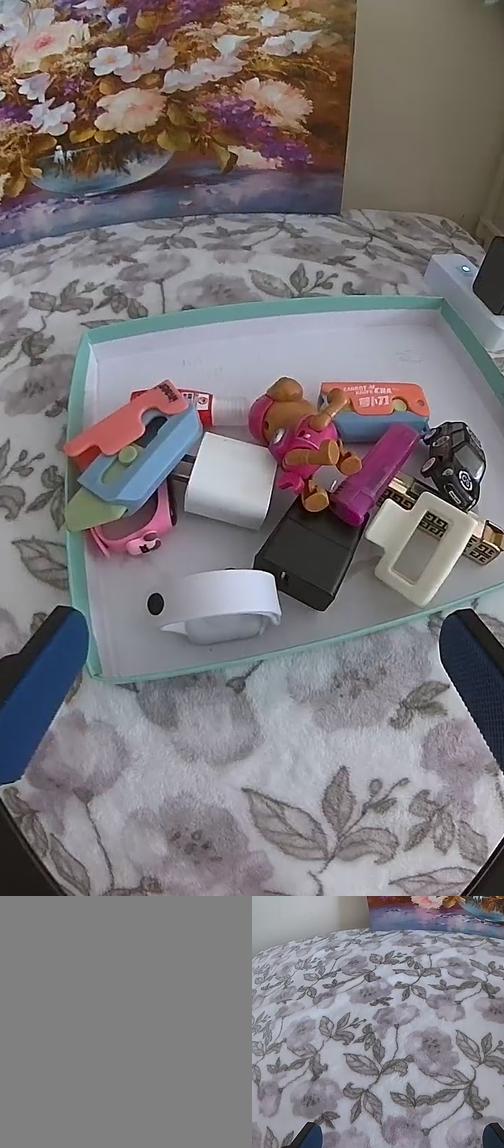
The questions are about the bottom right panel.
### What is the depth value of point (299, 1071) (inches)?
11.0 inches

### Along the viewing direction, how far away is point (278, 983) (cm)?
47.1 centimeters

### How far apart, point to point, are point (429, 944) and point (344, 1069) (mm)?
332 millimeters

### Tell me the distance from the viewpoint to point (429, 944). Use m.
0.435 meters

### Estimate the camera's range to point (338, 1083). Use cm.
25.3 centimeters

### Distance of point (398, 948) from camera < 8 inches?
Nope

